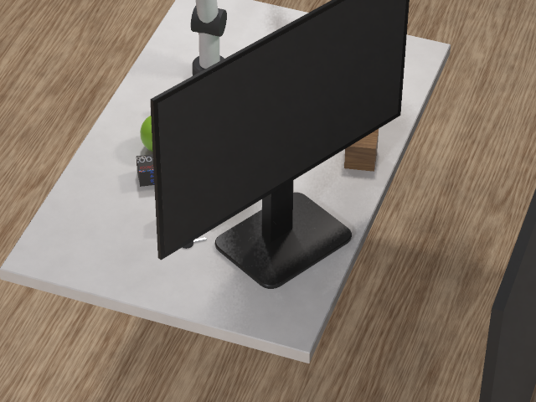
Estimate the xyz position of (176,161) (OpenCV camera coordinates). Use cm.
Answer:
(-15.3, -6.6, 299.9)

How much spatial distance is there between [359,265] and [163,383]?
1.873ft

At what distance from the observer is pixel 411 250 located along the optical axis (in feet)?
13.863

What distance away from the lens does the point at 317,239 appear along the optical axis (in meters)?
3.358

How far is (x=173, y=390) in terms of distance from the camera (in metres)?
3.908

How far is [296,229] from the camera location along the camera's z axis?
3375 millimetres

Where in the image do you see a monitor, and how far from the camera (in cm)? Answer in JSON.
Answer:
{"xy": [275, 135], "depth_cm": 315.5}

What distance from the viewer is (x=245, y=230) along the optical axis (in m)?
3.373

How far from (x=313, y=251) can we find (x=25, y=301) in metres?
1.004

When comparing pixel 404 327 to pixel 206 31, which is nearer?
pixel 206 31

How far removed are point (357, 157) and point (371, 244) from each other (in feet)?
2.545

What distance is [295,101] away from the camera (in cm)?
314.3

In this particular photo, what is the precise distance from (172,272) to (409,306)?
941 millimetres

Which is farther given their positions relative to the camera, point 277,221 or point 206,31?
point 206,31

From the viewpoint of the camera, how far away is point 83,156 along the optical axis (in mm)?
3536

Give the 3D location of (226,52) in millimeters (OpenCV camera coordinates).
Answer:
(-87, -312, 3775)

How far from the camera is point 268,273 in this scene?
10.800ft

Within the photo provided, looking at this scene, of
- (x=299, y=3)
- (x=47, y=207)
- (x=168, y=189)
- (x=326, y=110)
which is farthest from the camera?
(x=299, y=3)
